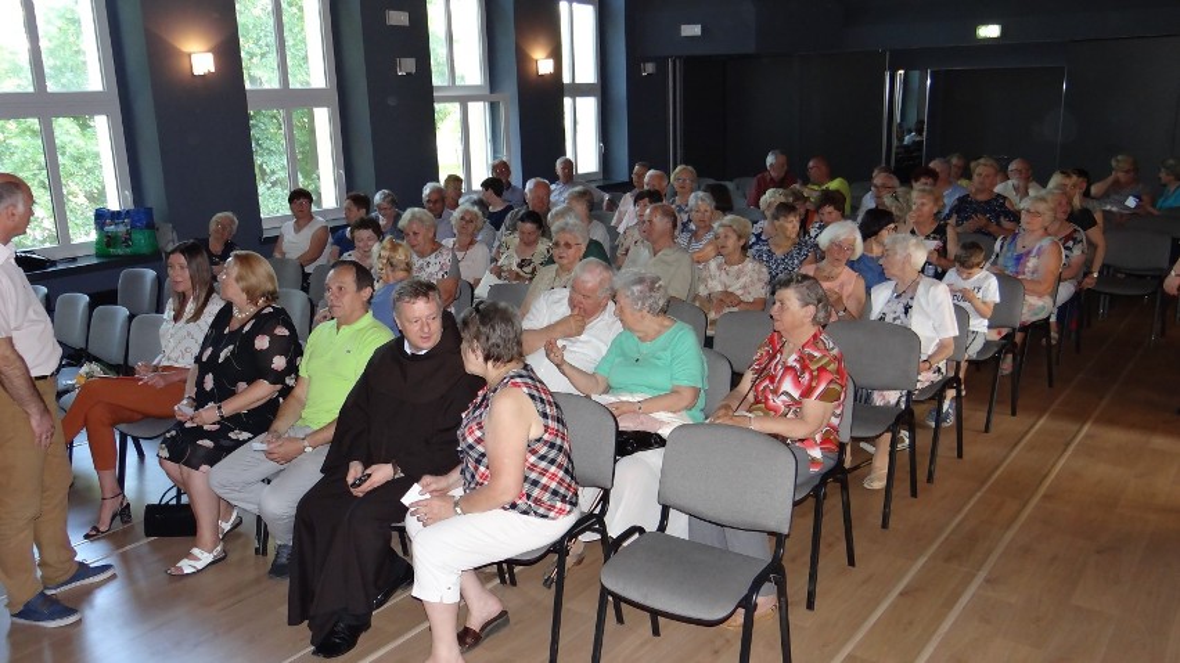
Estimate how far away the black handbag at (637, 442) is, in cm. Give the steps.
Edges: (615, 443), (666, 443)
Actual size ≈ 20.3 cm
Size in the image = 666 − 615 = 51 px
Focal length ≈ 970 px
Depth = focal length × actual size ÷ size in the image = 970 × 20.3 ÷ 51 = 386.1 cm
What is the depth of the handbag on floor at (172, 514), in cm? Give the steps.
Edges: (142, 519), (195, 519)
Actual size ≈ 25.3 cm
Size in the image = 195 − 142 = 53 px
Depth = focal length × actual size ÷ size in the image = 970 × 25.3 ÷ 53 = 463.0 cm
